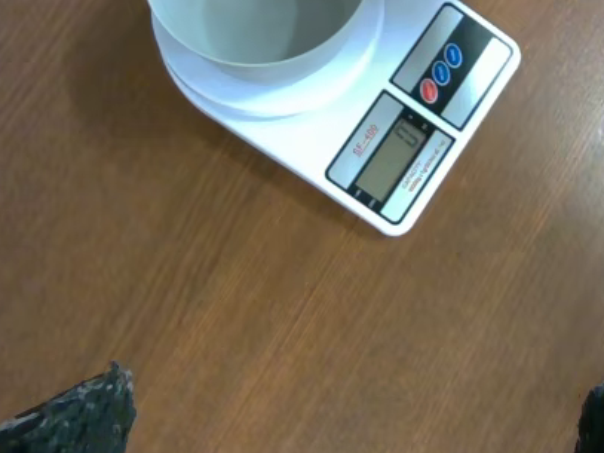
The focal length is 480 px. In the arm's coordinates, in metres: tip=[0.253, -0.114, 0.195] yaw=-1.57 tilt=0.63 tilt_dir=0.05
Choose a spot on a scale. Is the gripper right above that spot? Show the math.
Scale: pixel (368, 125)
Where the gripper would land: (373, 346)
Gap right in the image ≈ -0.004 m
Gap up in the image ≈ 0.135 m
Image right, in the arm's axes = (cos(yaw), sin(yaw)) = (cos(-1.57), sin(-1.57)) = (0.001, -1.000)
Image up, in the arm's axes = (-sin(yaw), cos(yaw)) = (1.000, 0.001)
Move = gap right × image right + gap up × image up = -0.004 × (0.001, -1.000) + 0.135 × (1.000, 0.001) = (0.135, 0.004) m
New position = tip + move = (0.253, -0.114) + (0.135, 0.004) = (0.388, -0.110) m
Length of the move = √(0.135² + 0.004²) = 0.135 m
Lined up (within 0.02 m)? 0.135 ≥ 0.02, so no
